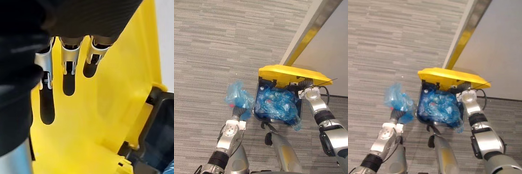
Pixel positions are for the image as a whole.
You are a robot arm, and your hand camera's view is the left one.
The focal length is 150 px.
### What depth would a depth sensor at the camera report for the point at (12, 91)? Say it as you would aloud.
Two inches.

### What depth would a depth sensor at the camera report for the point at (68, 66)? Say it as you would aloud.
Six inches.

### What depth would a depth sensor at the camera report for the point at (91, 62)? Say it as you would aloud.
Six inches.

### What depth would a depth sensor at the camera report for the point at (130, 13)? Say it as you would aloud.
Three inches.

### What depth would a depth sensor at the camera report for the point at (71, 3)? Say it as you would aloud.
Two inches.

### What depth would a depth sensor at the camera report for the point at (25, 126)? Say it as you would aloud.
Two inches.

